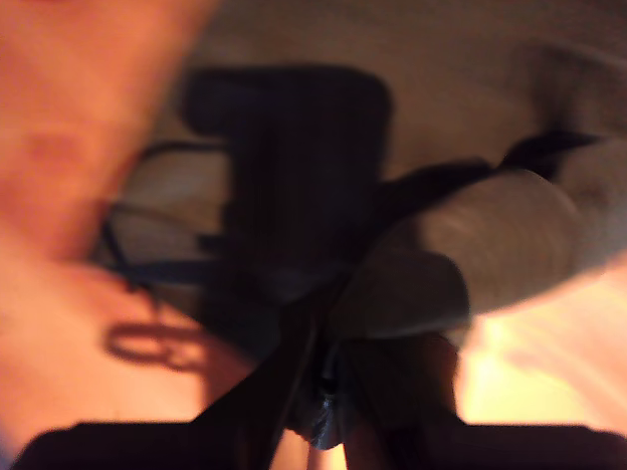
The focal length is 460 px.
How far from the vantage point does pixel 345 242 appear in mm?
216

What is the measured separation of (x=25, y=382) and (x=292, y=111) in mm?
204

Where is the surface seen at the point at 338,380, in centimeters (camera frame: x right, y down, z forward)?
(0.6, 3.5, 11.1)

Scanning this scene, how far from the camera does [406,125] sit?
0.212m

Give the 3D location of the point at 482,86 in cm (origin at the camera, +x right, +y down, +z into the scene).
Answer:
(7.6, -6.7, 20.6)

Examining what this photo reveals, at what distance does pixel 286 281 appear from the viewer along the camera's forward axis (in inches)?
8.76

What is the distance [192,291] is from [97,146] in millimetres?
92

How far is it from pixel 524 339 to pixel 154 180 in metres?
0.199

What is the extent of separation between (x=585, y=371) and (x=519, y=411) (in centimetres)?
3.6

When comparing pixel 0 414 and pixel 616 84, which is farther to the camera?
pixel 0 414

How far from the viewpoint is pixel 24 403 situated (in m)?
0.251

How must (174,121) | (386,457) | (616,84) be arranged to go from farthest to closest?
(174,121) → (616,84) → (386,457)

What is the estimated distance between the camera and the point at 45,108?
0.801 feet

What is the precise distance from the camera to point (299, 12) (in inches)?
8.84

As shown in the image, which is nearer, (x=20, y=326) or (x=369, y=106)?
(x=369, y=106)

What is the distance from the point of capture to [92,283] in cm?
24.5

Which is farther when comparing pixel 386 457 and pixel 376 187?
pixel 376 187

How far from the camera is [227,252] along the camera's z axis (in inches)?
8.97

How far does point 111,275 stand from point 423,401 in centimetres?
20.4

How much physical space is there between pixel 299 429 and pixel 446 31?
186 millimetres

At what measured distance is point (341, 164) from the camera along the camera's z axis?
0.216 m

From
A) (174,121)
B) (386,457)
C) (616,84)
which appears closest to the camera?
(386,457)

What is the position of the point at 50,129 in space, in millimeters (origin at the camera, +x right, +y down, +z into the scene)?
(-139, -56, 244)
